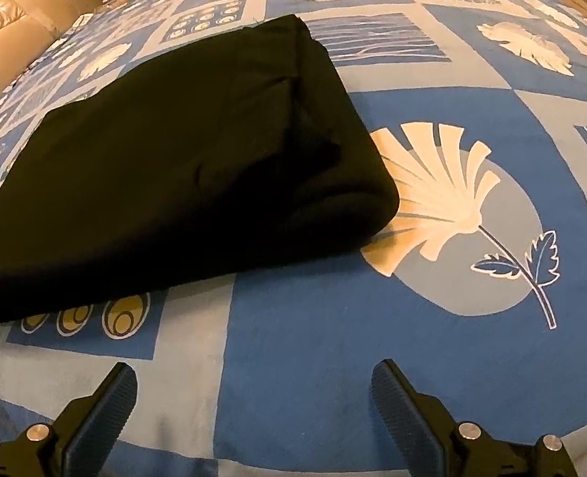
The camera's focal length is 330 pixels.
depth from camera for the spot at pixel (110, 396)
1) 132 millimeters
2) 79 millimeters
2) 79 millimeters
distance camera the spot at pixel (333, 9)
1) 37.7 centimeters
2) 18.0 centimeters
1) 37.7 centimeters
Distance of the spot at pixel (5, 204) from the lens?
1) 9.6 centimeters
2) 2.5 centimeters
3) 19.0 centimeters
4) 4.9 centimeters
3) 19.0 centimeters
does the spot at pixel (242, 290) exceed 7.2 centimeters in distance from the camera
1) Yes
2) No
1) Yes
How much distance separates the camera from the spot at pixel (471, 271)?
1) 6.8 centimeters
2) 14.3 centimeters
2) 14.3 centimeters
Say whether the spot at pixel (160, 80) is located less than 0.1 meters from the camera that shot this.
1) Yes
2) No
2) No
